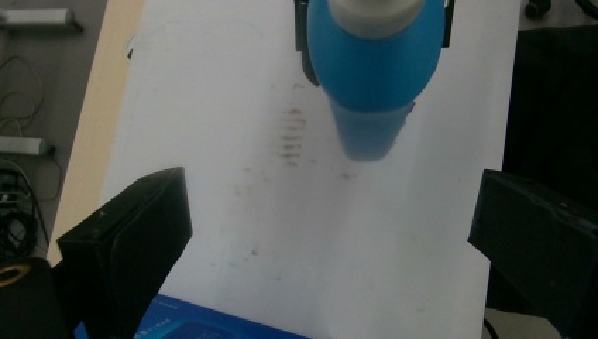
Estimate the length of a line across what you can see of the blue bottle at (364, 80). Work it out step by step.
Real size ≈ 4.1 cm
Endpoints: (319, 80), (428, 80)
Size in pixels = 428 - 319 = 109 px
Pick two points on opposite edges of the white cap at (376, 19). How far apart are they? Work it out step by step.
Real size ≈ 2.5 cm
Endpoints: (334, 19), (413, 19)
Size in pixels = 413 - 334 = 79 px
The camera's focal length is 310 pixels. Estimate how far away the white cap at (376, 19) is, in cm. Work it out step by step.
Depth = focal length * real size / size in pixels = 310 * 2.5 / 79 = 9.8 cm
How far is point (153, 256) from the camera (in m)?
0.075
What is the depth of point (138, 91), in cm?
44.2
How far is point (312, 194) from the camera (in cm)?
36.7
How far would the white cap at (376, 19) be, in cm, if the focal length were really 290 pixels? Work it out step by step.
Depth = focal length * real size / size in pixels = 290 * 2.5 / 79 = 9.2 cm
